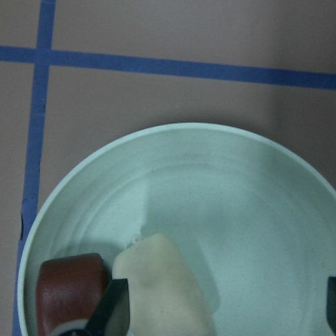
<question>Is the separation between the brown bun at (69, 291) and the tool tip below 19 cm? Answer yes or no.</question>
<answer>yes</answer>
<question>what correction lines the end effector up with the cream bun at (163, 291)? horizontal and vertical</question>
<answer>Centering the claw on the cream bun at (163, 291) means moving it 3.6 cm to the left and 2.3 cm down.</answer>
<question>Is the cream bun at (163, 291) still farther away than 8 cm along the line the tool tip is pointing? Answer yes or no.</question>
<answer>no</answer>
